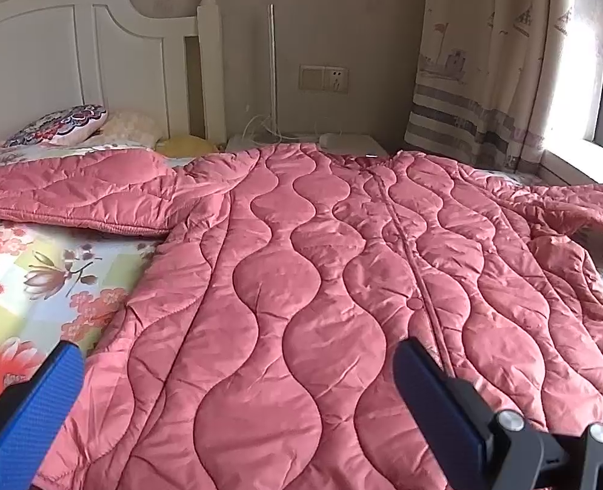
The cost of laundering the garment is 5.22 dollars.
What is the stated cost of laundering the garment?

The stated cost of laundering the garment is 5.22 dollars.

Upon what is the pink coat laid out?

The pink coat is laid out on a bed with a floral cover.

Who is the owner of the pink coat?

Cannot be determined from the photo.

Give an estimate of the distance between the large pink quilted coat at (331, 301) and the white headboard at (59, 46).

1.378 metres

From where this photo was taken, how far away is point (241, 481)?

0.172 metres

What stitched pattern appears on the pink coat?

Wavy, curving quilted lines.

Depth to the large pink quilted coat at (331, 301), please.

0.300 metres

